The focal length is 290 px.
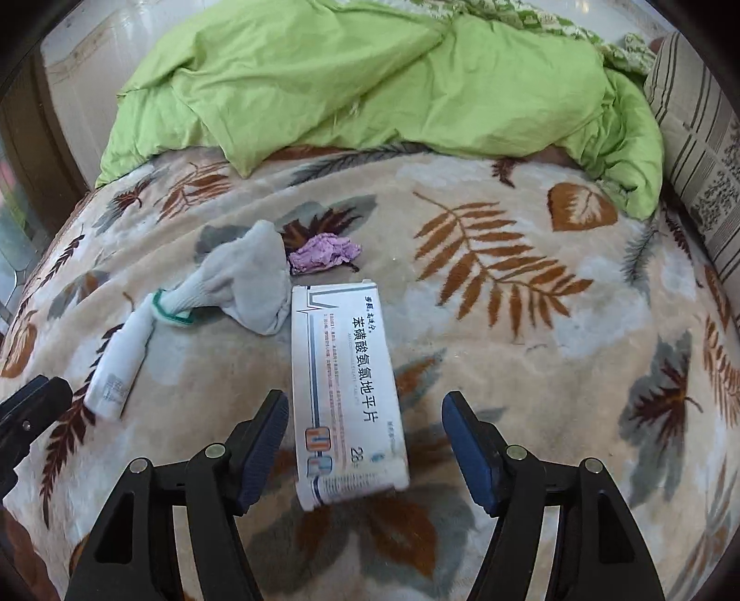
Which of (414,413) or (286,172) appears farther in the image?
(286,172)

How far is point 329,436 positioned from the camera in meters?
0.120

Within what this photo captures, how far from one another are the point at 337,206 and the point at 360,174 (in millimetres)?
65

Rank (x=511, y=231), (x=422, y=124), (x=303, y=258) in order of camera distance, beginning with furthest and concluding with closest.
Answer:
(x=422, y=124) → (x=511, y=231) → (x=303, y=258)

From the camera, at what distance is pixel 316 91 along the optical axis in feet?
0.821

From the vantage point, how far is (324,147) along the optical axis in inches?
12.35

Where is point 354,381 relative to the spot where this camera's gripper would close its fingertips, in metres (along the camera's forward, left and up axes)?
(0.005, 0.006, 0.007)

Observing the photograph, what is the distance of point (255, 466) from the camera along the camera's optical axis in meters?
0.074

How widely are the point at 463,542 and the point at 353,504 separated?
0.058 meters

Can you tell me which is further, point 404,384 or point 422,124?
point 422,124

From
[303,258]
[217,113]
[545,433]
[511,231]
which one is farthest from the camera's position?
[217,113]

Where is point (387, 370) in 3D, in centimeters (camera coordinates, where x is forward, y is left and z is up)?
(13.7, -1.1, -2.5)

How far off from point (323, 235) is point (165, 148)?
1.157 ft

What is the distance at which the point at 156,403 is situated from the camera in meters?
0.141

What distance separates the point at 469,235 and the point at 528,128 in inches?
8.88

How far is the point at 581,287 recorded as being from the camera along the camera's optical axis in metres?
0.179

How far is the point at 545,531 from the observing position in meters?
0.091

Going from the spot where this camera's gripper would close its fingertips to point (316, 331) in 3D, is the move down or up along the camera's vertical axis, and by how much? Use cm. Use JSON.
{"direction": "up", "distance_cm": 3.0}

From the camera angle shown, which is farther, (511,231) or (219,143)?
(219,143)

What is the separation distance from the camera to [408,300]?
0.178 m

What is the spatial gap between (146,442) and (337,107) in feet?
1.251

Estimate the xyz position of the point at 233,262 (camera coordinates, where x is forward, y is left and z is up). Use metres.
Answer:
(0.140, 0.071, 0.031)

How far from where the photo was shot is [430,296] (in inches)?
7.07

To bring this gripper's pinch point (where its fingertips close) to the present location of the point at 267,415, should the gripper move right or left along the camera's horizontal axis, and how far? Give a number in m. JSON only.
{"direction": "left", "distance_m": 0.037}

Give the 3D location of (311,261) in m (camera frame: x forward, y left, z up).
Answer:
(0.182, 0.035, 0.038)

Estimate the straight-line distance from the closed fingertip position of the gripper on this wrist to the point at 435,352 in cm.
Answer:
5.1

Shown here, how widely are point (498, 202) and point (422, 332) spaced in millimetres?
176
